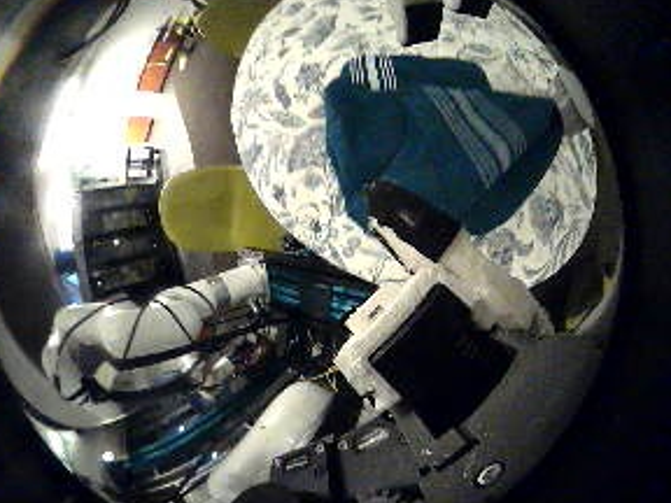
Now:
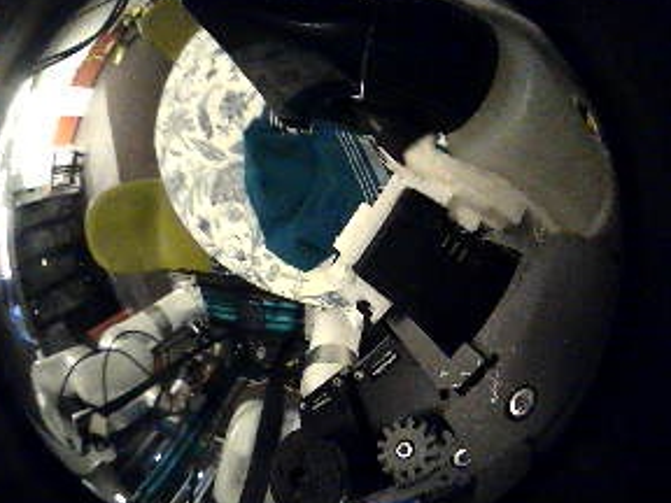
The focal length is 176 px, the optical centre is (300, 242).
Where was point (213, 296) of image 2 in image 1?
[279, 276]
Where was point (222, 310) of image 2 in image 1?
[286, 292]
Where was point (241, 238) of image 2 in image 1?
[318, 207]
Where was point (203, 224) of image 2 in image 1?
[278, 193]
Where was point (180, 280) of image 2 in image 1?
[248, 257]
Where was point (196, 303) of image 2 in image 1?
[260, 281]
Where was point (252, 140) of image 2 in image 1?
[335, 98]
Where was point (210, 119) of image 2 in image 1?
[287, 91]
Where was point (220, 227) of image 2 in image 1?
[296, 194]
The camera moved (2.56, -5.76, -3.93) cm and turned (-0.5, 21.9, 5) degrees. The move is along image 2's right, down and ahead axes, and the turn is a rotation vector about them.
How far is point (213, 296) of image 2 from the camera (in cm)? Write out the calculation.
In image 1: (279, 276)
Lens distortion: too large to triangulate
Estimated depth ≈ 48.4 cm
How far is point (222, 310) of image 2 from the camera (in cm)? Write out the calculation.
In image 1: (286, 292)
Lens distortion: too large to triangulate
Estimated depth ≈ 48.9 cm
